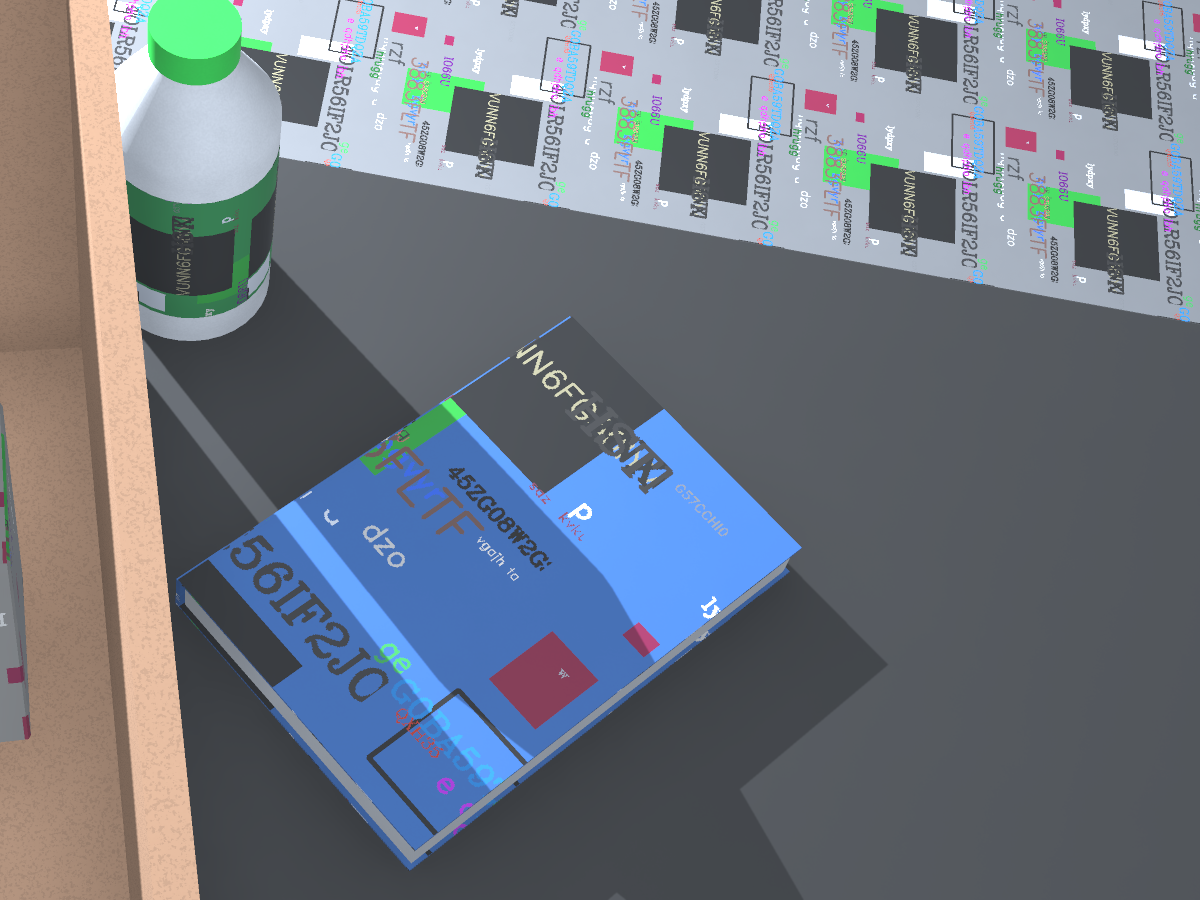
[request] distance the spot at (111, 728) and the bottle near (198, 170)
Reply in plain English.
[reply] My estimate is 18.7 cm.
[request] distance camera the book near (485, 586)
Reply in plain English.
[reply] The camera is 77.7 cm from the book near (485, 586).
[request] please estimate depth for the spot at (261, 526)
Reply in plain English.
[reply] About 77.5 cm.
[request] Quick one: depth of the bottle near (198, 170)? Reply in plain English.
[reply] Close to 74.8 cm.
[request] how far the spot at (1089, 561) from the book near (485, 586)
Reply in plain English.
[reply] Somewhere around 23.4 cm.
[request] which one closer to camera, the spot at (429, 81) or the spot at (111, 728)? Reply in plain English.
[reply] That would be the spot at (111, 728).
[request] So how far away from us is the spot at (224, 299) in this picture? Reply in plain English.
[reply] The depth is 81.5 cm.
